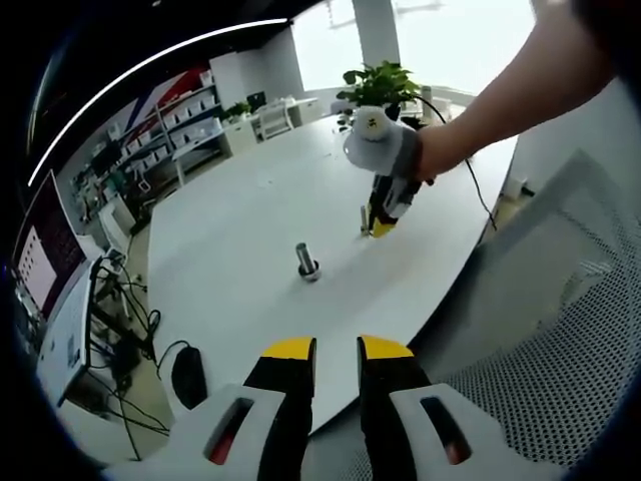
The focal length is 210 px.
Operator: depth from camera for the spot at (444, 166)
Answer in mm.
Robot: 223 millimeters
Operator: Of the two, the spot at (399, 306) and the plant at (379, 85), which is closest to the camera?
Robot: the spot at (399, 306)
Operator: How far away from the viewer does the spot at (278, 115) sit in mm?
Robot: 2646 millimeters
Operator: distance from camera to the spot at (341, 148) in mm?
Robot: 776 millimeters
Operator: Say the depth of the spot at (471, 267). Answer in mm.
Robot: 314 millimeters
